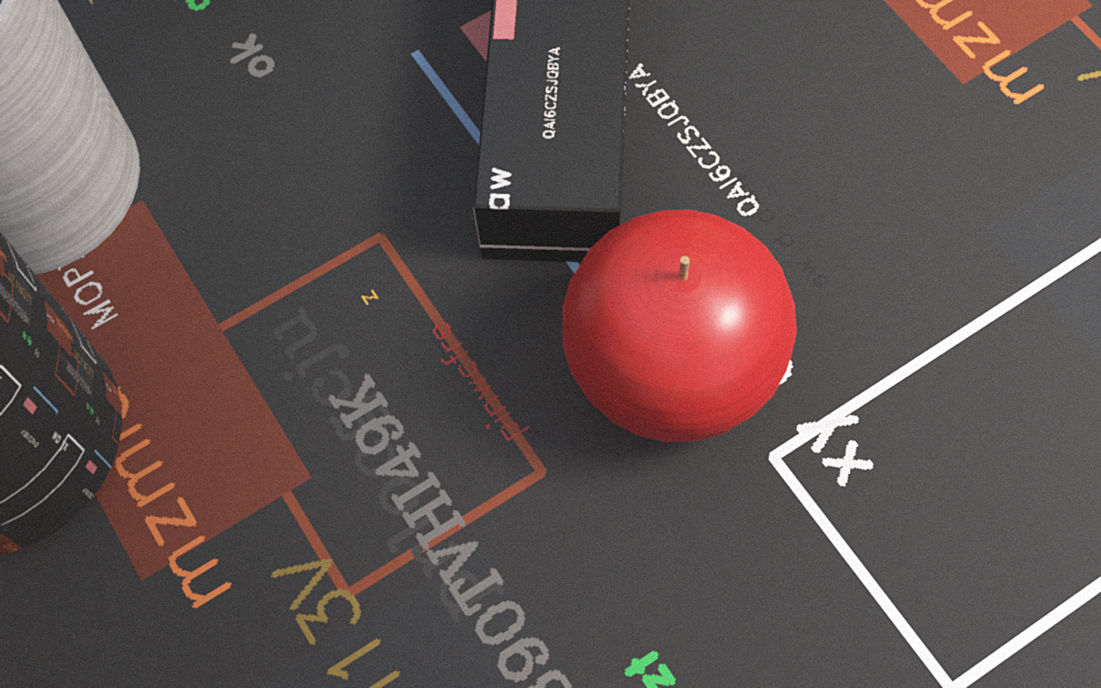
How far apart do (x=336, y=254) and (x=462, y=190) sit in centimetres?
4.9

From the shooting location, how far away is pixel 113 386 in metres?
0.453

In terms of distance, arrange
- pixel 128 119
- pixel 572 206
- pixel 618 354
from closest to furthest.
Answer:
1. pixel 618 354
2. pixel 572 206
3. pixel 128 119

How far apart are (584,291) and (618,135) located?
68 mm

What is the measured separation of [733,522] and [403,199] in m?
0.160

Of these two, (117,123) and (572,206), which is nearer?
(572,206)

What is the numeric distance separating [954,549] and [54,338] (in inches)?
10.77

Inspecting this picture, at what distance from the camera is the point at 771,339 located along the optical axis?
1.333 ft

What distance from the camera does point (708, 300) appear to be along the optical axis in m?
0.399

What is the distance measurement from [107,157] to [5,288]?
11.4 centimetres

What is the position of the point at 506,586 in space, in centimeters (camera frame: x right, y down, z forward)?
(-1.4, 7.4, 43.3)

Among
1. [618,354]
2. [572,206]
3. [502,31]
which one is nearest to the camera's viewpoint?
[618,354]

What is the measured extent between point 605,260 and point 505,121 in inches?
2.90

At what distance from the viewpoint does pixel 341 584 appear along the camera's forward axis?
43.5cm

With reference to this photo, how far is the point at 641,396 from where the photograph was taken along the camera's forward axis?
1.330 ft

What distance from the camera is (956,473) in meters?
0.442

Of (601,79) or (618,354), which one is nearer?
(618,354)

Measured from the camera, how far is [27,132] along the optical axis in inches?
16.73

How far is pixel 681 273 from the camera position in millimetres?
397

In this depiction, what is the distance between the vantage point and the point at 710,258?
15.92 inches

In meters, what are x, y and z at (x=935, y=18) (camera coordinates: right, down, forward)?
(0.140, -0.119, 0.514)

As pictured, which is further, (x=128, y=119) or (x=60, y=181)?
(x=128, y=119)

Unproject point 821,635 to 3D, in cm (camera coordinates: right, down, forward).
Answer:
(8.1, 8.7, 42.3)
